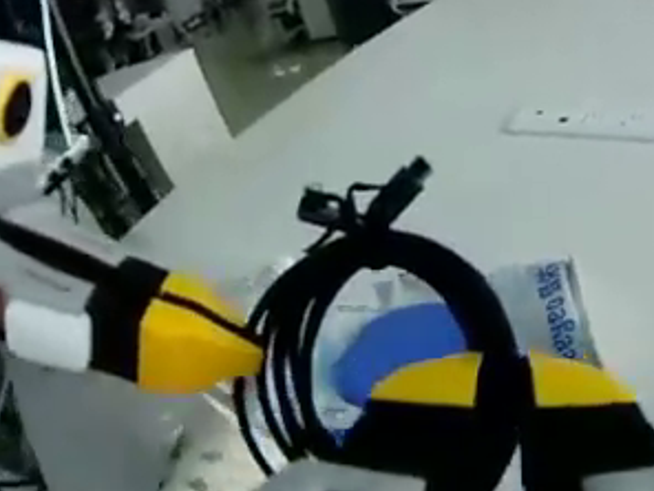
Tell me how far into the scene the white power strip at (650, 129) sits, measured from the camera. [metres] Digits only.
0.34
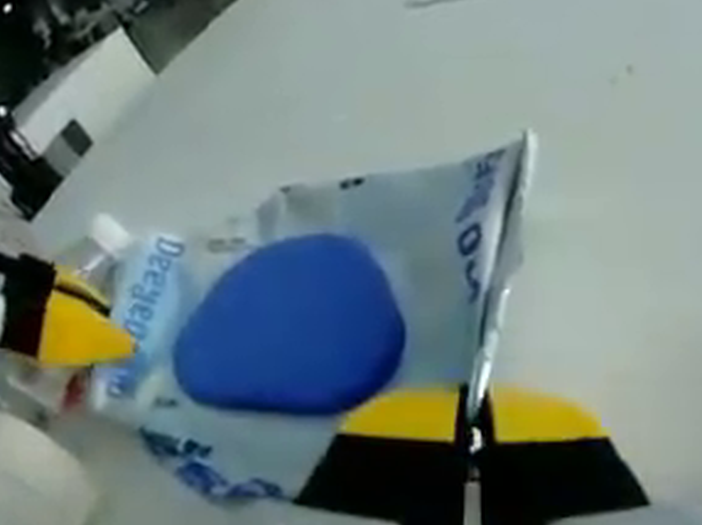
Tell me how far into the scene the surface at (389, 1) sits, measured from the camera. [metres] Digits only.
0.38
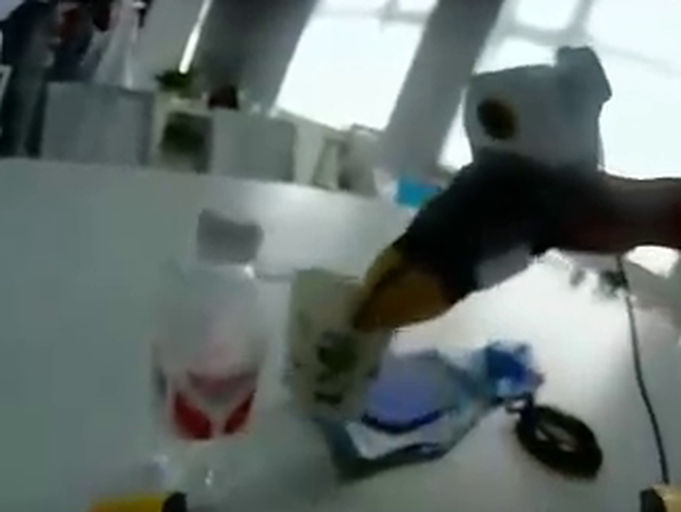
Tell me how far into the scene the surface at (654, 429) sits, measured from the camera. [metres] Digits only.
0.50
